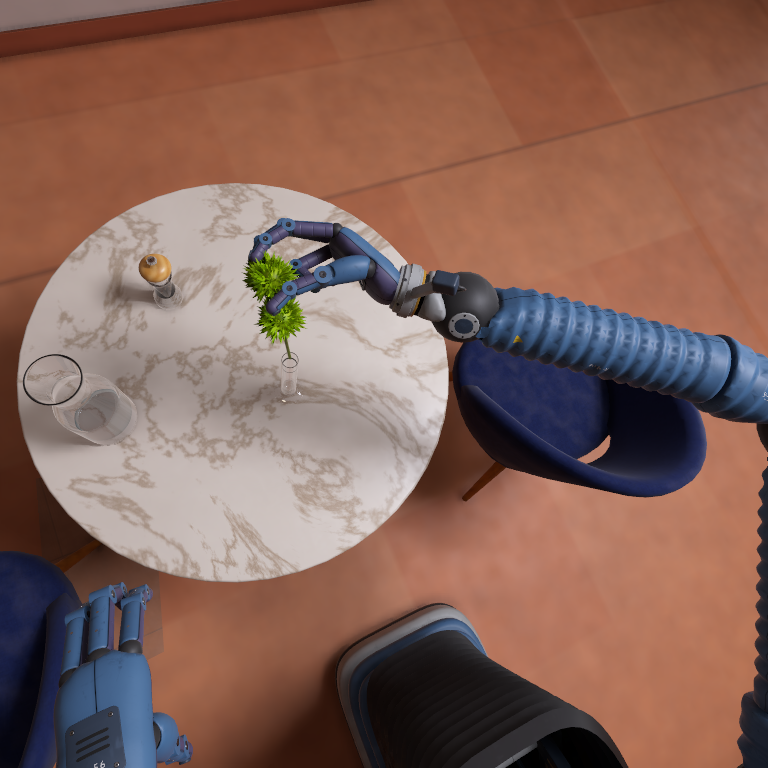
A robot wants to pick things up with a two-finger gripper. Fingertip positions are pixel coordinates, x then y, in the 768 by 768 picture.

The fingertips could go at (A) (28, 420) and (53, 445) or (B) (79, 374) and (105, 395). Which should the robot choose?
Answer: B

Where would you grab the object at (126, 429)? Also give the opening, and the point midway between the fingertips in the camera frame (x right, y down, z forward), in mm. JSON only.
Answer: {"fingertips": [[53, 419], [91, 372]], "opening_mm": 81, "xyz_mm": [-444, 16, 752]}

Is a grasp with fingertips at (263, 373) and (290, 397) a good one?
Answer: No

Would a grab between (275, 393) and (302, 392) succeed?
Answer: No

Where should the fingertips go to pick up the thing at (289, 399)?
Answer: [[276, 366], [302, 368]]

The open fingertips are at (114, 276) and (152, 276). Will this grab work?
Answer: No

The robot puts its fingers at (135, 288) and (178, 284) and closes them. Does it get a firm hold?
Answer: No

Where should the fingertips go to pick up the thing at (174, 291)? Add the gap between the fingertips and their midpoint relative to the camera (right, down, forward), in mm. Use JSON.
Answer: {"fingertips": [[134, 276], [176, 262]], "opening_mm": 74, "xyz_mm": [-401, -202, 926]}

